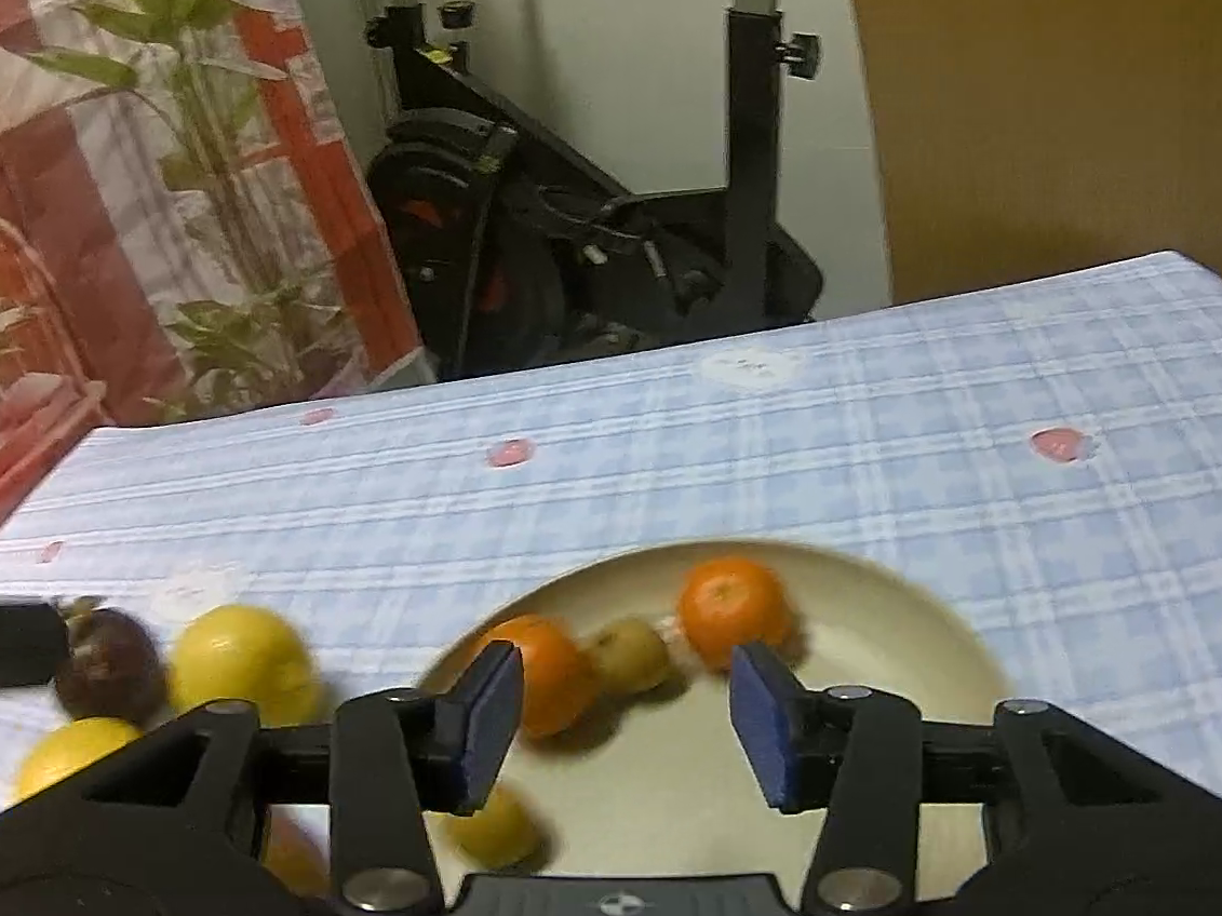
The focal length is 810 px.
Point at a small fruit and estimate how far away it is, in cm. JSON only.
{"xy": [632, 650], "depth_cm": 24.9}
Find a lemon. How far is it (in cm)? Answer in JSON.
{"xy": [238, 659], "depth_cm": 25.6}
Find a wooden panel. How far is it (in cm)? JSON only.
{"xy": [1059, 17], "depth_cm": 37.7}
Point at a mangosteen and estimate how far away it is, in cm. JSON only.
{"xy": [108, 665], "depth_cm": 27.9}
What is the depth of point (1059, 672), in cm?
22.2
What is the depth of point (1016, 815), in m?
0.067
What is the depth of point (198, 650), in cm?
26.0
